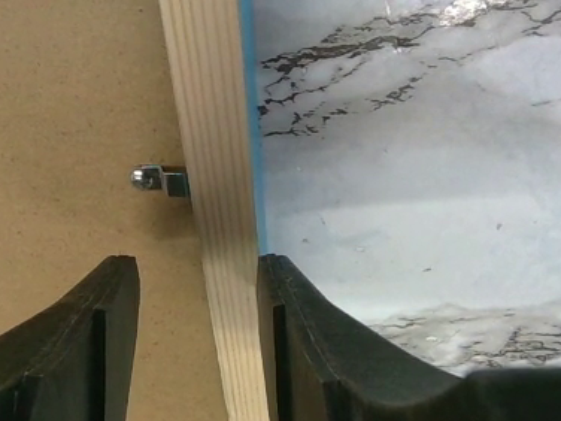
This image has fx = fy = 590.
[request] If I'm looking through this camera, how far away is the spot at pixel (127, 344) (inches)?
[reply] Around 5 in.
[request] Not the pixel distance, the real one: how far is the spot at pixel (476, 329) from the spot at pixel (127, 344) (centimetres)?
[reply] Around 12 cm.
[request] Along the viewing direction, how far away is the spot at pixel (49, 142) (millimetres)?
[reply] Around 147 mm.
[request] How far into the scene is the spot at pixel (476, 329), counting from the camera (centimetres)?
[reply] Around 19 cm.
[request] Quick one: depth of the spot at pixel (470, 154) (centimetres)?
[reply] Around 15 cm.
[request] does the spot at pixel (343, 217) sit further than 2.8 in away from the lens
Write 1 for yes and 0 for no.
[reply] 1
